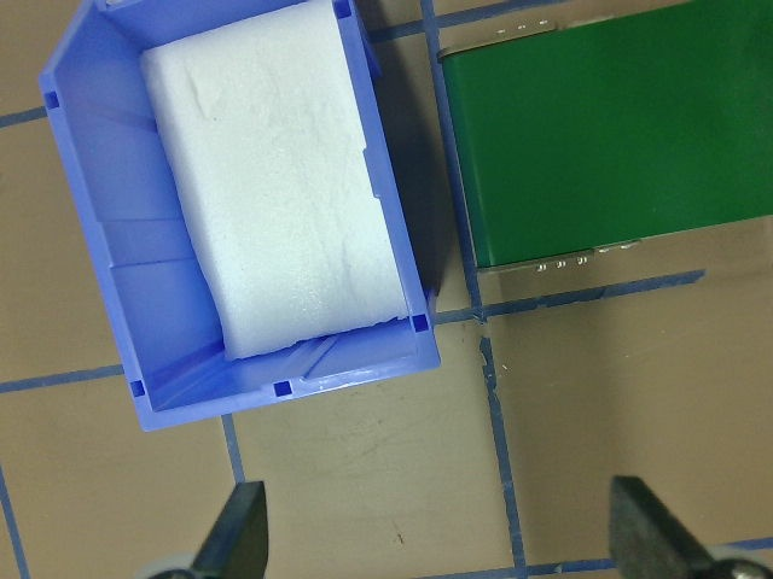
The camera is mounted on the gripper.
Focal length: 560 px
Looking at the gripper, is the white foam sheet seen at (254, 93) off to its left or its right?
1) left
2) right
1) left
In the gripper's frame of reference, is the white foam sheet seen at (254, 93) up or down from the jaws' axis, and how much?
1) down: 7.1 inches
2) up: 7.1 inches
2) up: 7.1 inches
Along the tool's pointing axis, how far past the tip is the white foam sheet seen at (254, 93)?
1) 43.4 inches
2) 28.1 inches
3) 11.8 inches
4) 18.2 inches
3) 11.8 inches
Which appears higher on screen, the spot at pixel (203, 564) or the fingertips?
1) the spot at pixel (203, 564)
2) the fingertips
2) the fingertips
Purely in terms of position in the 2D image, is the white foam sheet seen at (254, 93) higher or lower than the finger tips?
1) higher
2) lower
1) higher
